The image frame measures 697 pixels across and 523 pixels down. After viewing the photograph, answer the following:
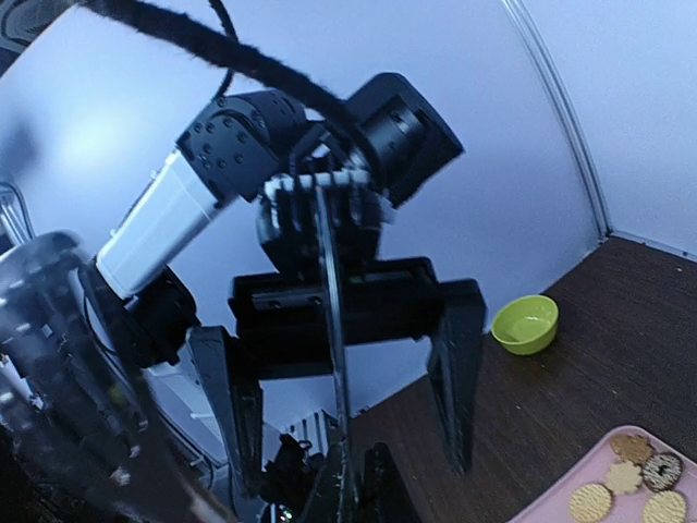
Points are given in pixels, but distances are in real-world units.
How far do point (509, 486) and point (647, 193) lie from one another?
0.555m

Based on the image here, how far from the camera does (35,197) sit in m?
0.502

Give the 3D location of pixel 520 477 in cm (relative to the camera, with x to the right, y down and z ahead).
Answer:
(20.3, 26.9, 36.7)

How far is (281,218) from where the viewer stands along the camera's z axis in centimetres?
10.2

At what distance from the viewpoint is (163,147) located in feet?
1.737

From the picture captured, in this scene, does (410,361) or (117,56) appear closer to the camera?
(117,56)

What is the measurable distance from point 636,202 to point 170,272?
2.568ft

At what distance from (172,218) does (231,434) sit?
17.7cm

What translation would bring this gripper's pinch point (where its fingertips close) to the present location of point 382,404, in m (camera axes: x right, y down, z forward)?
(0.050, 0.209, 0.539)

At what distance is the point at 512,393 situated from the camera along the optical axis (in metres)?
0.490

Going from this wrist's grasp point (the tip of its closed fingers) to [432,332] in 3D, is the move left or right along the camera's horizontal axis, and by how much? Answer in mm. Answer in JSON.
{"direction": "right", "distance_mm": 37}

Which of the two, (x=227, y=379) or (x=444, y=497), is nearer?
(x=227, y=379)

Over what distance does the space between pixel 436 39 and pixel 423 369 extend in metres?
0.621

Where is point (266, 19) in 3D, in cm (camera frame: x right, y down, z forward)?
(-14.2, -38.6, 49.9)

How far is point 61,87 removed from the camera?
460 mm

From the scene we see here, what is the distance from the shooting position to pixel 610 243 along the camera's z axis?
0.629m

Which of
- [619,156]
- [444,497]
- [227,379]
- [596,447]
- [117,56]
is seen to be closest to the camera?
[227,379]

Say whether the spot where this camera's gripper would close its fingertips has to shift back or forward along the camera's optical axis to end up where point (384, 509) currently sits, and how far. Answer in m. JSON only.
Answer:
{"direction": "back", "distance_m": 0.032}

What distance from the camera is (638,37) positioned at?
36.1 centimetres

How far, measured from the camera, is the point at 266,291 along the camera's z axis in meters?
0.174

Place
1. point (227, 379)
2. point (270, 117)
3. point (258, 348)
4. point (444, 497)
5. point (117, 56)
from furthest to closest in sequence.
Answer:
point (117, 56) > point (444, 497) > point (270, 117) > point (258, 348) > point (227, 379)

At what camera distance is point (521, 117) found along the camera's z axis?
61.3cm

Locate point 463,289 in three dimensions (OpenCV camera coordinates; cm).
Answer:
(5.0, 1.4, 16.4)

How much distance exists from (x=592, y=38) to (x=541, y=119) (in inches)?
7.84

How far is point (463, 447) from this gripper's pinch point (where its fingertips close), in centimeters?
6.7

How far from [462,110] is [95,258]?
0.590 m
